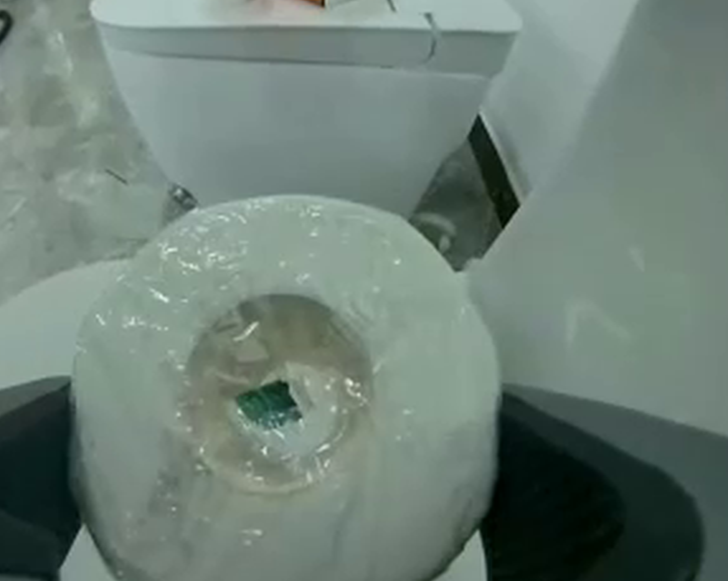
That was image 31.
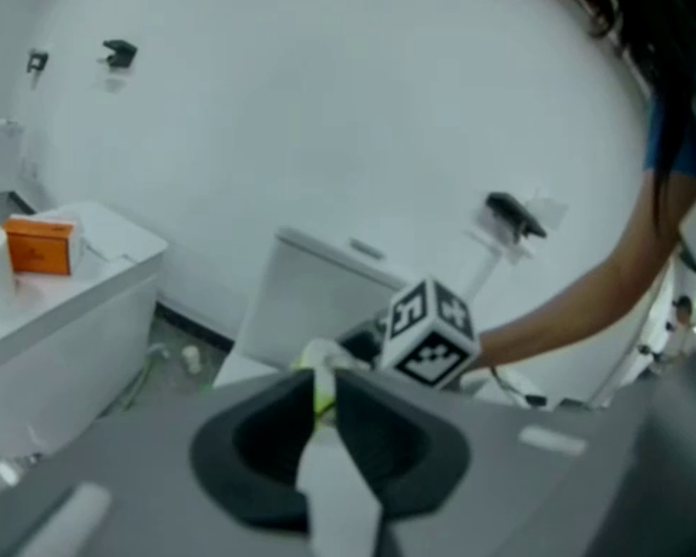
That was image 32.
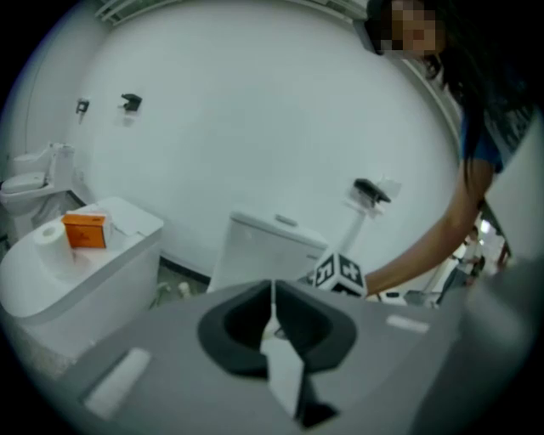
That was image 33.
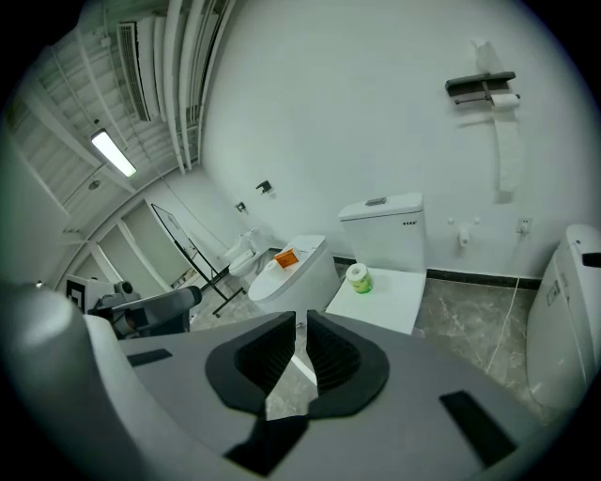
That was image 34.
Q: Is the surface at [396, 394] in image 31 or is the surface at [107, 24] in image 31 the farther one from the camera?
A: The surface at [107, 24] in image 31
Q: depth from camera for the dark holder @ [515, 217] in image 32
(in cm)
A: Approximately 70.2 centimetres
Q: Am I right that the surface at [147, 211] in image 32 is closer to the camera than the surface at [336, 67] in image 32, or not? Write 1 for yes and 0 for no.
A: 0
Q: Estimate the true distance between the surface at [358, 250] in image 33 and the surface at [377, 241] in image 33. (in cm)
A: Approximately 21.4 centimetres
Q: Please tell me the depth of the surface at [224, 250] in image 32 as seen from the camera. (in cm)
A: Approximately 70.4 centimetres
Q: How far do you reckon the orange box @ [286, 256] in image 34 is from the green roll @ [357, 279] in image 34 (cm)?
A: Approximately 52.9 centimetres
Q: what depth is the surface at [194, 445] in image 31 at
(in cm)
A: Approximately 6.7 centimetres
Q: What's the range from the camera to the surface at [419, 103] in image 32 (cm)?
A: Approximately 57.8 centimetres
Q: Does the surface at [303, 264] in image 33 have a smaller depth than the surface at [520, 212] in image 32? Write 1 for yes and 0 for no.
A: 1
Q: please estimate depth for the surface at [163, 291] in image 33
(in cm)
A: Approximately 59.9 centimetres
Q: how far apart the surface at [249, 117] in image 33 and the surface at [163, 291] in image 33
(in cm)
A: Approximately 116.3 centimetres
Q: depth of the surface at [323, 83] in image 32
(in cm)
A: Approximately 53.2 centimetres
